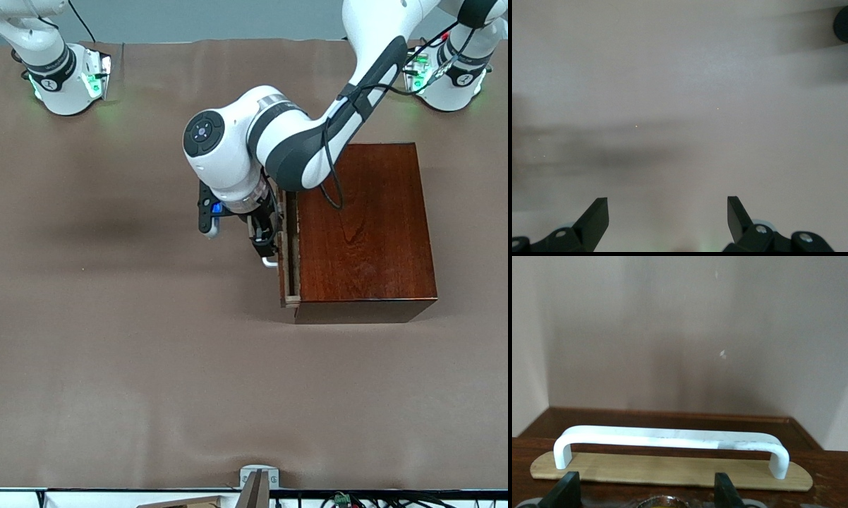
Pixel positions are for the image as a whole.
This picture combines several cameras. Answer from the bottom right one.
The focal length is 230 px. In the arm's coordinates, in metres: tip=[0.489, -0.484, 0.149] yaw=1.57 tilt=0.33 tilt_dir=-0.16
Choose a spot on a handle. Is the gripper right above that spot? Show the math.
Handle: at (669, 439)
Where the gripper would land: (647, 484)
Gap right in the picture ~ 0.016 m
Gap up in the picture ~ 0.039 m
Picture right, in the arm's axes = (cos(yaw), sin(yaw)) = (cos(1.57), sin(1.57)) = (0.001, 1.000)
Picture up, in the arm's axes = (-sin(yaw), cos(yaw)) = (-1.000, 0.001)
Move = gap right * picture right + gap up * picture up = 0.016 * (0.001, 1.000) + 0.039 * (-1.000, 0.001) = (-0.039, 0.016) m
New position = tip + move = (0.489, -0.484) + (-0.039, 0.016) = (0.450, -0.468) m
Length of the move = sqrt((-0.039)**2 + 0.016**2) = 0.042 m
Lined up (within 0.02 m)? 0.042 >= 0.02, so no
